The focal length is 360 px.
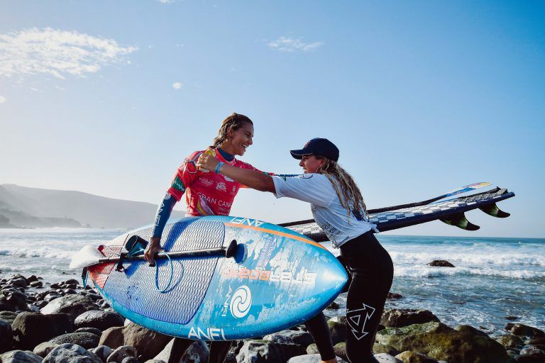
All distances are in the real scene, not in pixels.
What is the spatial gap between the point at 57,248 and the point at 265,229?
27645 millimetres

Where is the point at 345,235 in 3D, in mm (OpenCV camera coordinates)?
(493, 364, 2404)

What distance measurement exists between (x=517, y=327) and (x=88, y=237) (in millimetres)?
46372

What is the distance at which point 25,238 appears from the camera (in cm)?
3653

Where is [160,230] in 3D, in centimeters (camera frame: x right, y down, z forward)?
(-105, 46, 336)

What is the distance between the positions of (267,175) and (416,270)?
1571cm

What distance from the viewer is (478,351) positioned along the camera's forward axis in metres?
4.93

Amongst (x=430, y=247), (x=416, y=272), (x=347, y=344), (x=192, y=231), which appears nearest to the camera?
(x=347, y=344)

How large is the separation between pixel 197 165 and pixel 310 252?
1051mm

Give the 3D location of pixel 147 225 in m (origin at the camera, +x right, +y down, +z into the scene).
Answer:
(-1.46, 0.51, 4.20)

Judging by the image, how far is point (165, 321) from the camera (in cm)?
310

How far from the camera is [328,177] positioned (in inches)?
96.6

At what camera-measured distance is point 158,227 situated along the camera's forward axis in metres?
3.34

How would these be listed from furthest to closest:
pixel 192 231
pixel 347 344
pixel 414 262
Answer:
pixel 414 262 > pixel 192 231 > pixel 347 344

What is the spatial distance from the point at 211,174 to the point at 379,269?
5.45 ft

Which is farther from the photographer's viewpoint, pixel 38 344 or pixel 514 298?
pixel 514 298

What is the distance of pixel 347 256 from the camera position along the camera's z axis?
241cm

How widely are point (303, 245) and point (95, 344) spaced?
3.60 m

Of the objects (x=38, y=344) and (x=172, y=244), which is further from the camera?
(x=38, y=344)

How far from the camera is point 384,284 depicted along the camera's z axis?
2322 mm

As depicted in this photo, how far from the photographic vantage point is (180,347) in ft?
9.43

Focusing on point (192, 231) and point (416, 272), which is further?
point (416, 272)

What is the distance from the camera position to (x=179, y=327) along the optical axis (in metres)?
2.94
